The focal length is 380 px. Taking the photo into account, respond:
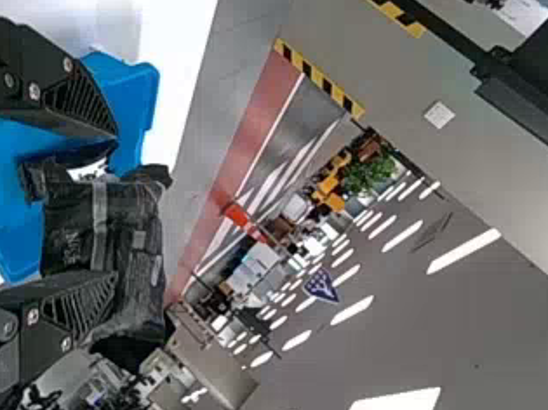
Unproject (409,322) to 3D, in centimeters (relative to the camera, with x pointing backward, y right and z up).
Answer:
(-451.5, 156.2, -136.7)

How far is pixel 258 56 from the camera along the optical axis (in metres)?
2.646

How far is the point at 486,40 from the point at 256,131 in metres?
2.184

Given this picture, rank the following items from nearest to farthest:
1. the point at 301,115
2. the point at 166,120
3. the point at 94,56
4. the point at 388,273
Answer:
1. the point at 94,56
2. the point at 166,120
3. the point at 301,115
4. the point at 388,273

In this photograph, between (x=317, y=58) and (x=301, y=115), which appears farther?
(x=301, y=115)

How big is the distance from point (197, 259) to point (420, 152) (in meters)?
5.096

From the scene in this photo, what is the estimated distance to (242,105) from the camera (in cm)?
308.7

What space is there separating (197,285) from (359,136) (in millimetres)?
5869

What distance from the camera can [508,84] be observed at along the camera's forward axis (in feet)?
4.408

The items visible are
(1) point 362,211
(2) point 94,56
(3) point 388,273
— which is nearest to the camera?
(2) point 94,56

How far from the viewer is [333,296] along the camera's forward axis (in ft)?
16.491

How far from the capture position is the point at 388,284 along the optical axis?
6063 mm

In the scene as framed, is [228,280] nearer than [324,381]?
No

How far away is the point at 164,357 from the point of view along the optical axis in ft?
25.219

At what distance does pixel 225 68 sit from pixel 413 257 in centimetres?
477.7

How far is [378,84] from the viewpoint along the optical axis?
2.399 meters

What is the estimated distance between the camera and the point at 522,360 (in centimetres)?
268.4

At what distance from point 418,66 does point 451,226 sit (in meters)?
4.312

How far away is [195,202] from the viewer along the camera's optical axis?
13.420ft

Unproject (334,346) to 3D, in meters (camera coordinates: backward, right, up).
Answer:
(-5.777, 0.904, -2.144)

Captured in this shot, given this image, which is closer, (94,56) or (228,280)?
(94,56)

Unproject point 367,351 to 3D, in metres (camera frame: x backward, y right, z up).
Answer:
(-4.780, 1.152, -1.827)

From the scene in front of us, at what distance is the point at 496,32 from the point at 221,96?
1.745 meters
